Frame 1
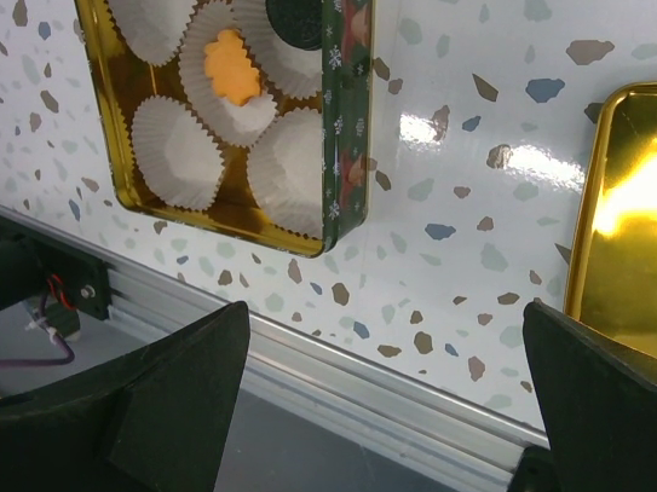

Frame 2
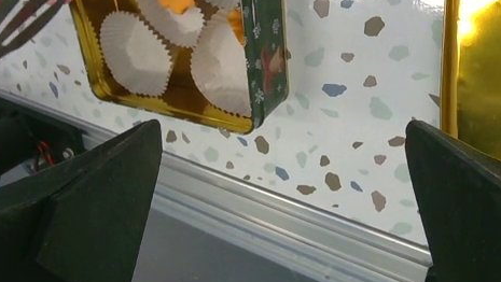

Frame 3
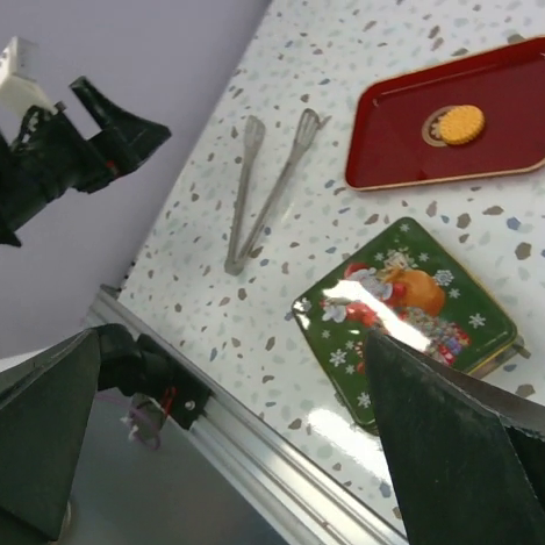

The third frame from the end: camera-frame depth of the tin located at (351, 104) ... 26.0 cm
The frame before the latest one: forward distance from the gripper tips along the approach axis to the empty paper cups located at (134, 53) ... 17.5 cm
